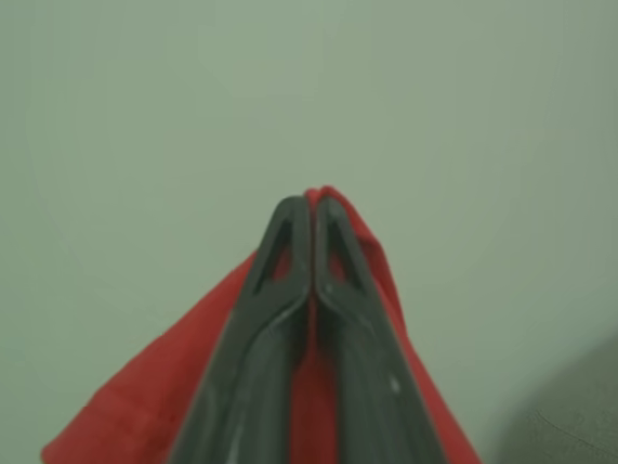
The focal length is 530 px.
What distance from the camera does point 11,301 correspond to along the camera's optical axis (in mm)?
419

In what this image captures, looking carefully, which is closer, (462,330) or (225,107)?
(225,107)

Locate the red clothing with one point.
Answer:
(129, 445)

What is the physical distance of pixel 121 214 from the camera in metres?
0.45

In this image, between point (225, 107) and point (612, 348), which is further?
point (612, 348)

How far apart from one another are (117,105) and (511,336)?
0.57 meters

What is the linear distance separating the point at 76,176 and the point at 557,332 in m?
0.67

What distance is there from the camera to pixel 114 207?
449 millimetres

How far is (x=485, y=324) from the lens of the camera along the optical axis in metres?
0.69

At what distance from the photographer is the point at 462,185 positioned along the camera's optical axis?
64.2 centimetres

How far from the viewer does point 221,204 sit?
496 mm

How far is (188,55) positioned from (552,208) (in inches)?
21.13

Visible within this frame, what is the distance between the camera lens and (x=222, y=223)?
499mm

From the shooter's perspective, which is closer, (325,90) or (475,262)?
(325,90)

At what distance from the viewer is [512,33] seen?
657mm

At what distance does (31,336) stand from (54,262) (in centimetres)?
6.3

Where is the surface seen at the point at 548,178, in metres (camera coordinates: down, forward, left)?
(-0.074, 0.717, -0.332)

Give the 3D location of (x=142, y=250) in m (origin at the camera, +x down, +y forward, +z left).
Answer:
(0.017, 0.466, 0.148)
